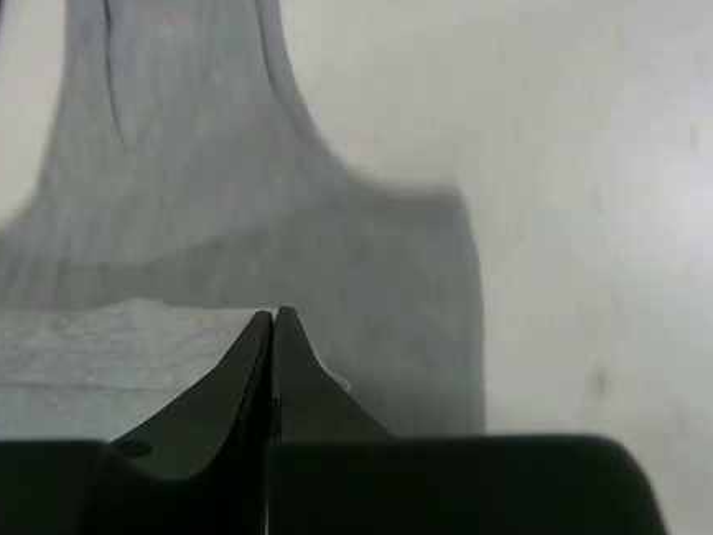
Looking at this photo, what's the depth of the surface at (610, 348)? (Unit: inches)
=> 11.2 inches
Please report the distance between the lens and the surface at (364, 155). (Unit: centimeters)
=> 34.6 centimeters
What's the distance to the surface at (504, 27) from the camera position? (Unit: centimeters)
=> 31.6 centimeters
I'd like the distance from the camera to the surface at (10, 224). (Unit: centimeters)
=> 48.7 centimeters
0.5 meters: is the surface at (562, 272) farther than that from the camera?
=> No
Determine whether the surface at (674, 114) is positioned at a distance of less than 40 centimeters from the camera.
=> Yes
